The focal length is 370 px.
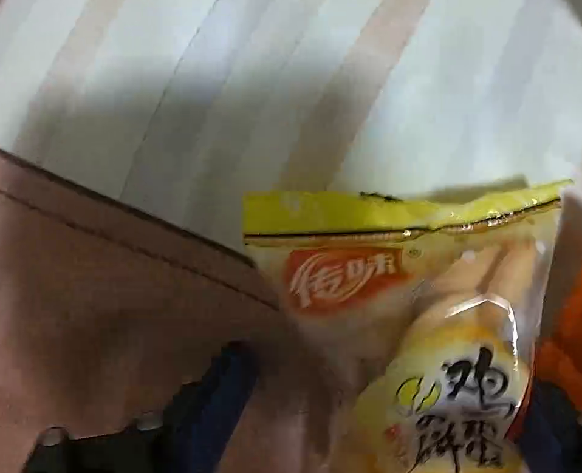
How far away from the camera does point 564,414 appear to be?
0.058 meters

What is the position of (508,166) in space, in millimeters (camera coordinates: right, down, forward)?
(65, -22, 98)

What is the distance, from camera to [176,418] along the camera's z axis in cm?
7.7

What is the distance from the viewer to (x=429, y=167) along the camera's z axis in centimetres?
10.2

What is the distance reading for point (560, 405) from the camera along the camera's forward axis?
6.2 centimetres

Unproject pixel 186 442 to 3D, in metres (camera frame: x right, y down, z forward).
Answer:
(-0.025, 0.044, 0.070)

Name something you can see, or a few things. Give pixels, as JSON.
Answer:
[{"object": "yellow egg-cake packet", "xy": [416, 348]}]

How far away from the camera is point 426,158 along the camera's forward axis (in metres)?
0.102

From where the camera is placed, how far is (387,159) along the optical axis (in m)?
0.104

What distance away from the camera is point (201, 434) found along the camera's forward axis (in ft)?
0.250

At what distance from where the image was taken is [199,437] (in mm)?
74
